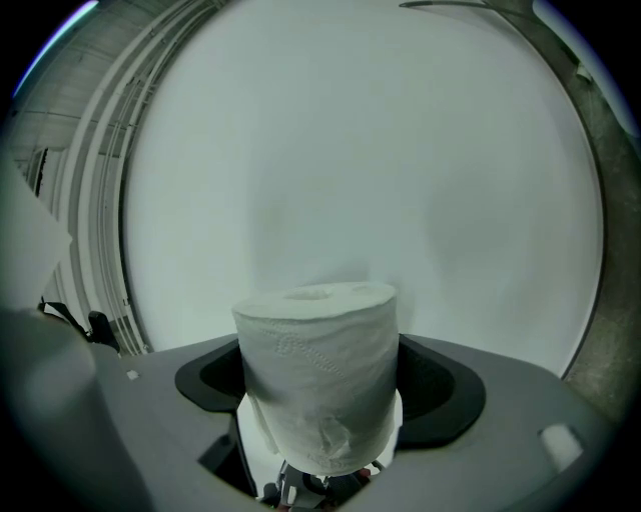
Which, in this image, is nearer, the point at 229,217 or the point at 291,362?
the point at 291,362

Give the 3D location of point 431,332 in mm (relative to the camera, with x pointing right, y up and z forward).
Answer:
(174, -120, 195)

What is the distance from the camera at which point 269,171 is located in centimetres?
19.1

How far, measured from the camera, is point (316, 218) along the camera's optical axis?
19.4 cm

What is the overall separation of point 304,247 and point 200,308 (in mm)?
277

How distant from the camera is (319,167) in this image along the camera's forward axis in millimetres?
178

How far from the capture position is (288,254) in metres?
0.211

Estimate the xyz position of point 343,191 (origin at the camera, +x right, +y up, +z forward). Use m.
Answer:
(0.027, 0.083, 0.181)

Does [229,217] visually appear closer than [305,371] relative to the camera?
No

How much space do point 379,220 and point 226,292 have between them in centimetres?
27.4

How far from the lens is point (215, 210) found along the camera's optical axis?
22.1 centimetres

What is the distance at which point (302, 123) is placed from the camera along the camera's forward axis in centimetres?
16.8

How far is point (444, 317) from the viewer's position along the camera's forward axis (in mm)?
189

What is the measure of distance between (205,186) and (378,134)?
286 millimetres

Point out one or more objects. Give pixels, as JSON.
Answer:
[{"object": "new roll", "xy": [318, 351]}]

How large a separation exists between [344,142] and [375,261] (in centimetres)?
16.0

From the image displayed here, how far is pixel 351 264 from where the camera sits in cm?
19.8
